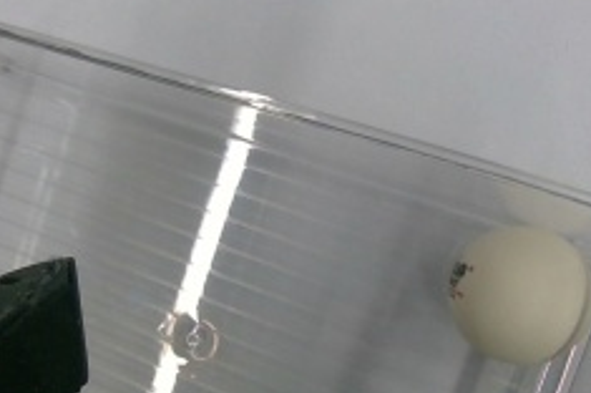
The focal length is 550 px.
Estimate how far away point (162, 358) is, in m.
0.220
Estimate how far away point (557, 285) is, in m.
0.142
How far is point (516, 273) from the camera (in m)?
0.146
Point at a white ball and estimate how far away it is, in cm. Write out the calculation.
Position in the image: (519, 278)
Opposite edges: (451, 296), (587, 296)
Size in the image = 587 - 451 = 136 px
True size ≈ 3.6 cm
Depth = focal length × true size / size in the image = 550 × 3.6 / 136 = 14.6 cm
